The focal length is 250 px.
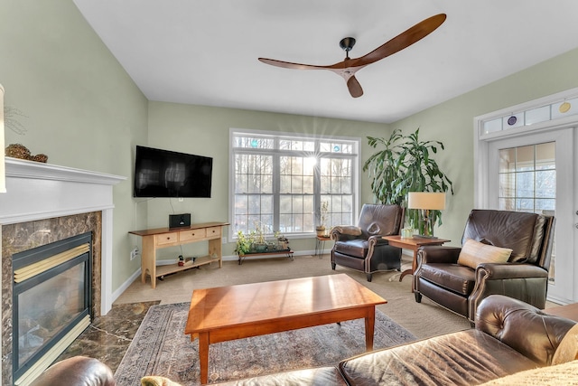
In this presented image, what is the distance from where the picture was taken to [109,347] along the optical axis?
192 cm

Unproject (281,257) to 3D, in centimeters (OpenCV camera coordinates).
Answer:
(-14, 116, 461)

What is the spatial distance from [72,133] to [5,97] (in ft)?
2.22

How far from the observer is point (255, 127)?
452 cm

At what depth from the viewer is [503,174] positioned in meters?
3.43

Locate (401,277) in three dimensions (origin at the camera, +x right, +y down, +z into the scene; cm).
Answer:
(148, 112, 335)

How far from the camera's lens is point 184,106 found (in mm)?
4160

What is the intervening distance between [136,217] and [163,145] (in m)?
1.21

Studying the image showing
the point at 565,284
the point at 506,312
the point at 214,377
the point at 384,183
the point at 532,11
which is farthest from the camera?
the point at 384,183

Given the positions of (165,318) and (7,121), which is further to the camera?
(165,318)

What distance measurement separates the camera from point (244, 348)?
1.92 metres

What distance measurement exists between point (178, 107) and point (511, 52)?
4.40 metres

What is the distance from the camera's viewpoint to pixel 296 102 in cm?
411

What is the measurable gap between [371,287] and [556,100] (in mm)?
2912

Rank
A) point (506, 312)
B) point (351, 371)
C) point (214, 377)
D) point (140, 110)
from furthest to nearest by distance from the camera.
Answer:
point (140, 110) > point (214, 377) > point (506, 312) > point (351, 371)

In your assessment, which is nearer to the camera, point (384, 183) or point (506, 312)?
point (506, 312)

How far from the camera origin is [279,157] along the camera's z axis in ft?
15.5

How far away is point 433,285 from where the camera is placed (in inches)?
99.3

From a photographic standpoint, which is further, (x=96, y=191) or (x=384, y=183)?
(x=384, y=183)

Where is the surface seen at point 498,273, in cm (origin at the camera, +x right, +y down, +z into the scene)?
(171, 66, 208)

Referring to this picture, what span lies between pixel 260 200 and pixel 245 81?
6.72 ft

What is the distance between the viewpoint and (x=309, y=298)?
1867 mm

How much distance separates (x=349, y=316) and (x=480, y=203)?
299cm
